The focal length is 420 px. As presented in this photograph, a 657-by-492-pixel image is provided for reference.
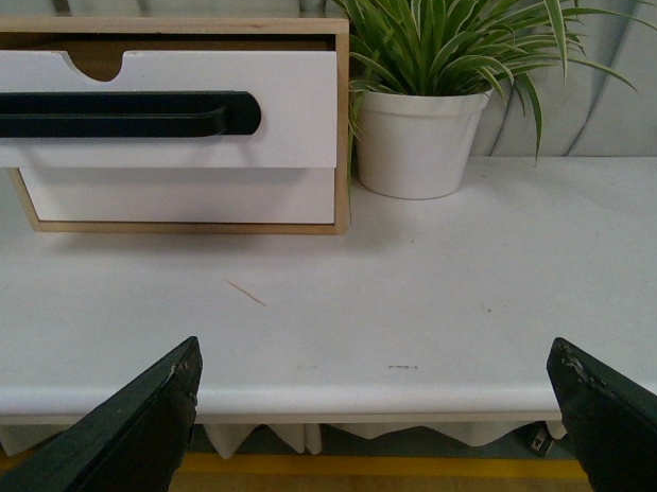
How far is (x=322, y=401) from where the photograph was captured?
0.277 m

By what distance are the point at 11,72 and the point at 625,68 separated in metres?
0.711

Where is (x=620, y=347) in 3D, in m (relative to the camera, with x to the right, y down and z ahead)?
(0.221, 0.077, 0.314)

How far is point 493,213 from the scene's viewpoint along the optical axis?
50.6 cm

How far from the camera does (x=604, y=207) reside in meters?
0.521

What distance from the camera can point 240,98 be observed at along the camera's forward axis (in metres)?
0.282

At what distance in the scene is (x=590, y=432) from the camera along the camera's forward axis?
85 millimetres

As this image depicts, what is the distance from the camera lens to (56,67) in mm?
293

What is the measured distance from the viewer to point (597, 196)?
1.785 ft

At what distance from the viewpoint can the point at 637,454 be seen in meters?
0.074

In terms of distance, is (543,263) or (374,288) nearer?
(374,288)

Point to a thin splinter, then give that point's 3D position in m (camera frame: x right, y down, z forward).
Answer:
(244, 292), at (-0.074, 0.041, 0.374)

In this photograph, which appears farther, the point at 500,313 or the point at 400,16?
the point at 400,16

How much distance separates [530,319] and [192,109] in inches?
11.93

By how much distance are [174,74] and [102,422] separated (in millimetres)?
267

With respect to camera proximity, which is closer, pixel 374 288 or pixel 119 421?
pixel 119 421

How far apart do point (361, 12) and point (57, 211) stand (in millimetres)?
400

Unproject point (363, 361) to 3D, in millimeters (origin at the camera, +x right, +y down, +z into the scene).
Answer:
(25, 83, 303)
